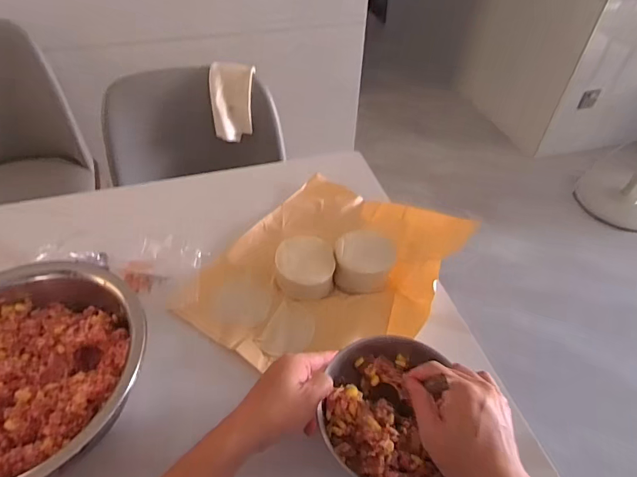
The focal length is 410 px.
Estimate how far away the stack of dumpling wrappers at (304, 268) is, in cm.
62.4
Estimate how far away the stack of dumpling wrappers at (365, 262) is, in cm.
61.7
